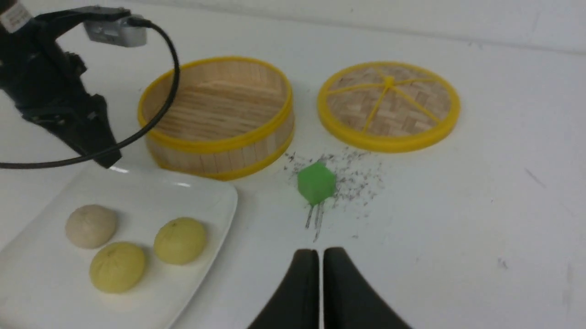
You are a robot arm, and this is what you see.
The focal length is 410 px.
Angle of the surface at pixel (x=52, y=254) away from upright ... 90°
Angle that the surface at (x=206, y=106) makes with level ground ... 1°
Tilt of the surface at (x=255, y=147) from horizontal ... 89°
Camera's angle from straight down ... 47°
